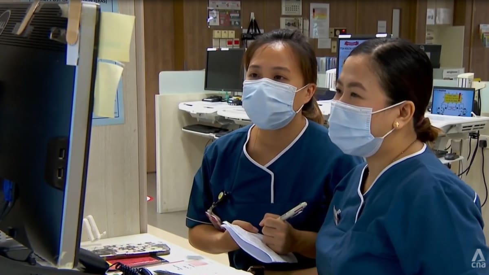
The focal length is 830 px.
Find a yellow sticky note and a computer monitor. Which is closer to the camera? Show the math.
Yellow sticky note: at (106, 88), depth ≈ 117.5 cm
Computer monitor: at (349, 46), depth ≈ 359.3 cm
Compare the depths: 117.5 < 359.3
Answer: yellow sticky note
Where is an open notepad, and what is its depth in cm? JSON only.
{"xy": [256, 245], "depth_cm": 167.1}
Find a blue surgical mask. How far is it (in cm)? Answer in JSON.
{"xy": [354, 129], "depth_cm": 163.3}
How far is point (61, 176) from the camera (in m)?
1.19
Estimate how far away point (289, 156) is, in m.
1.83
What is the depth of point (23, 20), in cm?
127.3
